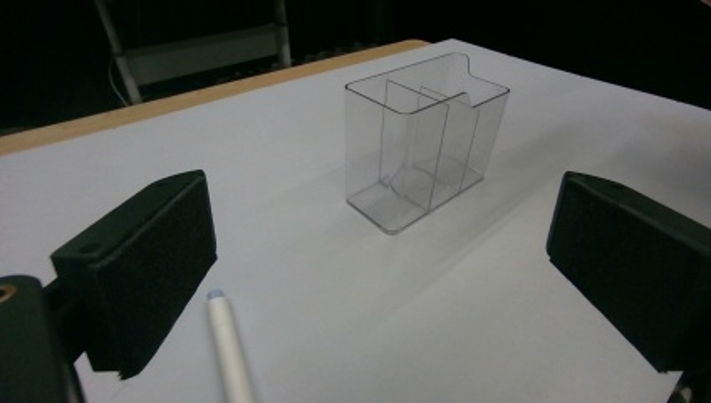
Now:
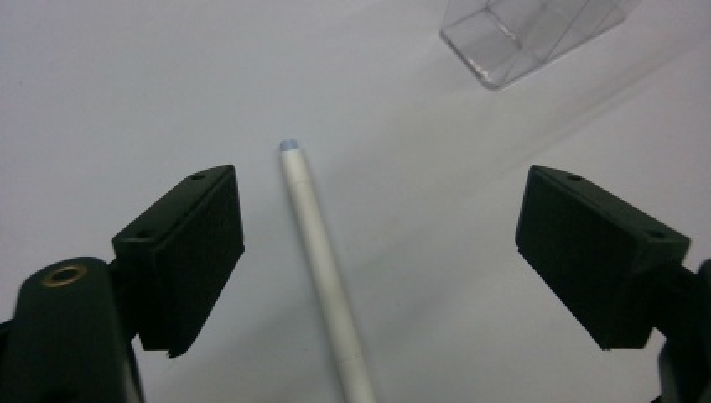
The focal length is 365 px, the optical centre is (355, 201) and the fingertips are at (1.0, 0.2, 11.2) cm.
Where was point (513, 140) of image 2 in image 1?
[415, 269]
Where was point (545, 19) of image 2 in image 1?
[425, 183]
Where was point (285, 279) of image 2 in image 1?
out of view
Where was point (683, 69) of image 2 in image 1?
[534, 205]
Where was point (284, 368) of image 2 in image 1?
out of view
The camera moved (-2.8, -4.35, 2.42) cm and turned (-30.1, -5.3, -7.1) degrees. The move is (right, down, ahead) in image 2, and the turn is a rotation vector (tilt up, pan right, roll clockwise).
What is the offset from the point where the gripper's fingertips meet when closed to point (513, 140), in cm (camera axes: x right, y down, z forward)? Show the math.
In image 1: (415, 269)
Lens distortion: small
Without the rotation = (415, 269) rotated by (30.1, 5.3, 7.1) degrees = (457, 81)
Parallax in y = 81 - 140 = -59 px
Pixels from centre = 81 - 201 = -120 px
Depth = (focal length · move down - pixels from centre · move ahead) / parallax = (365 · (-4.35) - (-120) · 2.42) / (-59) = (-1587.75 - (-290.4)) / (-59) = -1297.35 / (-59) = 22.0 cm
Right of the camera = (x - centre x) · depth / focal length = (513 - 355) · 22.0 / 365 = 9.5 cm
Down from the camera = (y - centre y) · depth / focal length = (140 - 201) · 22.0 / 365 = -3.7 cm
From the fingertips = (right, down, depth) - fingertips = (9.5, -3.7, 22.0) - (1.0, 0.2, 11.2) = (8.5, -3.9, 10.8) cm
Would the fingertips close on that exact spot? no
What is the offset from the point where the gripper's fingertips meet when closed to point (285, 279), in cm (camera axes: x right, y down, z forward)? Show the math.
In image 1: out of view, so can't triangulate
Depth ≈ 19.2 cm
Right of the camera = (x - centre x) · depth / focal length = (285 - 355) · 19.2 / 365 = -3.7 cm
Down from the camera = (y - centre y) · depth / focal length = (279 - 201) · 19.2 / 365 = 4.1 cm
From the fingertips = (right, down, depth) - fingertips = (-3.7, 4.1, 19.2) - (1.0, 0.2, 11.2) = (-4.7, 3.9, 8.0) cm
Would the fingertips close on that exact spot? no
